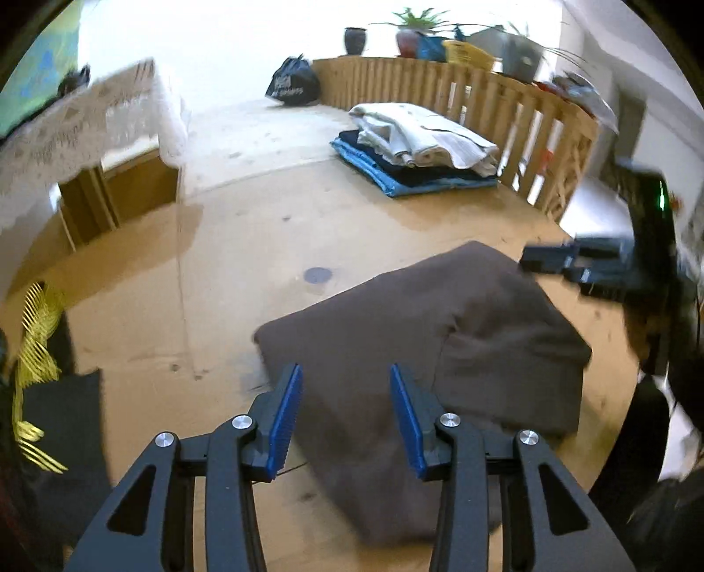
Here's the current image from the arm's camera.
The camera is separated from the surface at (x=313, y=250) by 11.7 inches.
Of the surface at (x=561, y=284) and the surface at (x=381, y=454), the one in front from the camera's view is the surface at (x=381, y=454).
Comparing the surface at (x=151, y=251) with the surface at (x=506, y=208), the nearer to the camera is the surface at (x=151, y=251).
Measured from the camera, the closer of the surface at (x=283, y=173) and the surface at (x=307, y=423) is the surface at (x=307, y=423).
